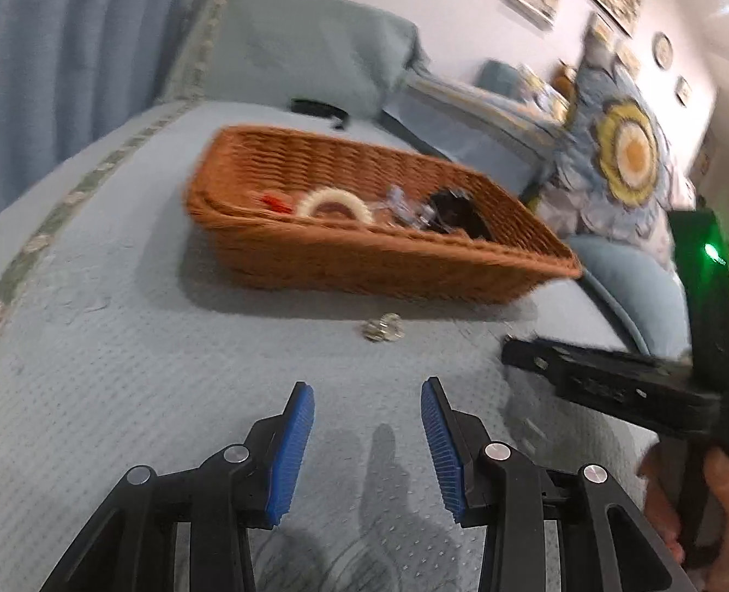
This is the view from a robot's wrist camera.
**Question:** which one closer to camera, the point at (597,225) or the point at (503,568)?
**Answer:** point at (503,568)

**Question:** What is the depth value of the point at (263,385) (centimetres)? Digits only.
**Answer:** 15.0

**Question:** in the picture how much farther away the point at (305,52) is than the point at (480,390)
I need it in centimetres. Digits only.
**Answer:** 68.3

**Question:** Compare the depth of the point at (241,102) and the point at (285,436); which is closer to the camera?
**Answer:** point at (285,436)

